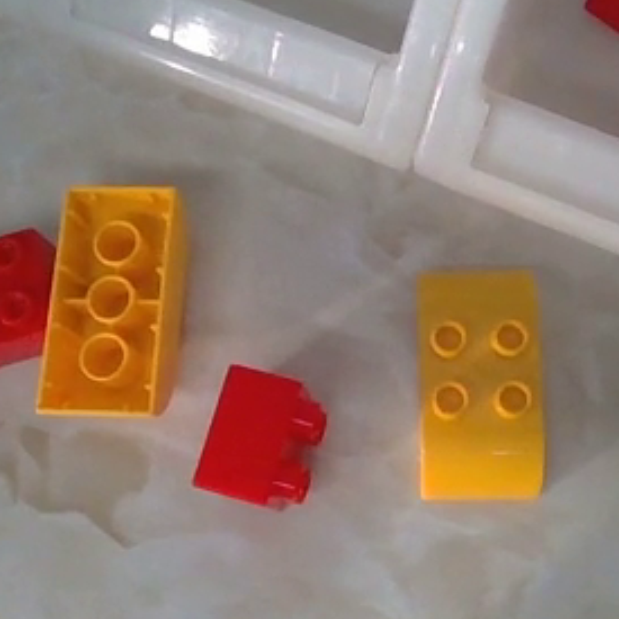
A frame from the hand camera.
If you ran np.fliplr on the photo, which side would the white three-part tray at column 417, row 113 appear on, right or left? Left.
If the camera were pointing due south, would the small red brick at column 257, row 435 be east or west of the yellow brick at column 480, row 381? East.
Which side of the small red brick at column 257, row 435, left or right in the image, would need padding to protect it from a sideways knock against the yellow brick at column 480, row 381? Right.
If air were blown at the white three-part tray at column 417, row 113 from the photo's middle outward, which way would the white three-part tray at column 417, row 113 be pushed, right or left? Right.
